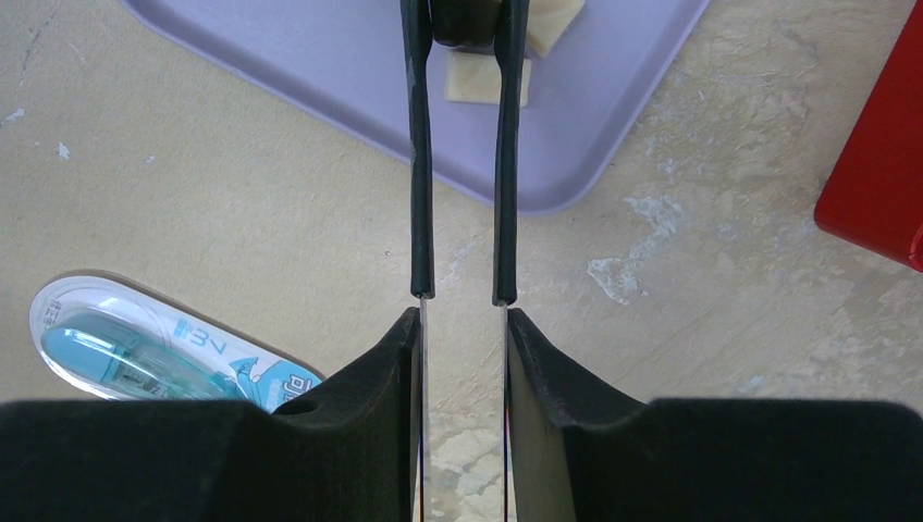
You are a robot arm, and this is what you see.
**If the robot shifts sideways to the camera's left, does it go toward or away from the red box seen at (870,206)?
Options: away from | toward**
away from

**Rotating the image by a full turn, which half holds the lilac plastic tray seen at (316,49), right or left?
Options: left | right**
left

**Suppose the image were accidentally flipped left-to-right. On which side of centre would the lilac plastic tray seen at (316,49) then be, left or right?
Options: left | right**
right

